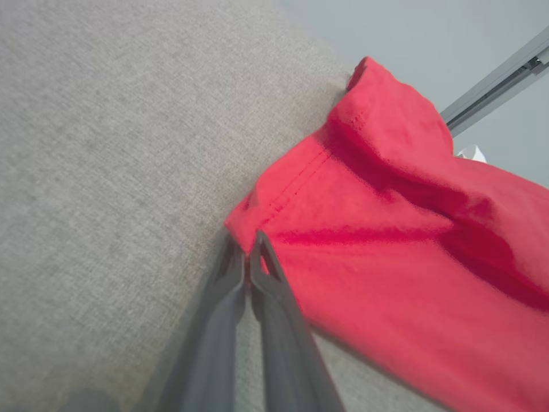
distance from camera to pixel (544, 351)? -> About 160 mm from the camera.
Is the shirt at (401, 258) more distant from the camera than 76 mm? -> yes
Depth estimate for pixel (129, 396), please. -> I'd estimate 75 mm.
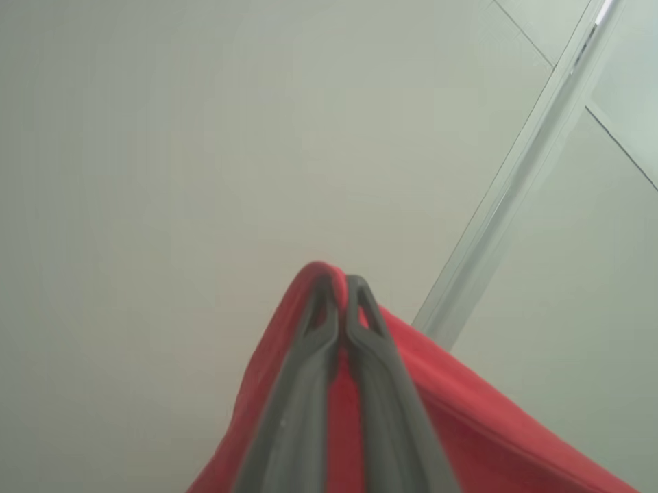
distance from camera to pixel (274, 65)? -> About 364 mm from the camera.
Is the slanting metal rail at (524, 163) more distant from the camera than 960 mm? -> no
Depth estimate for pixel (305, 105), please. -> I'd estimate 375 mm.
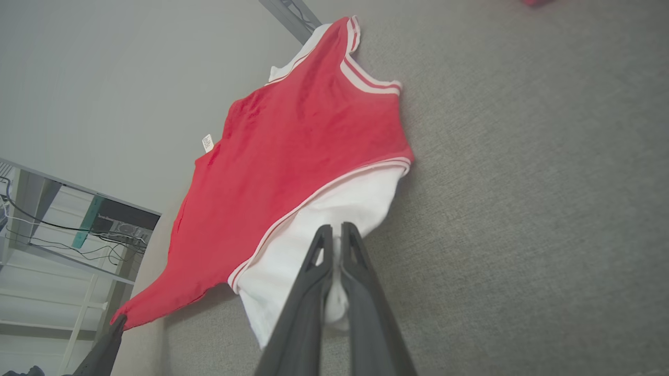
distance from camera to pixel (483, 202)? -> About 142 mm from the camera.
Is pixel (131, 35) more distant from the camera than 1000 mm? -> no
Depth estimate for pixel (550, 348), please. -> I'd estimate 110 mm.
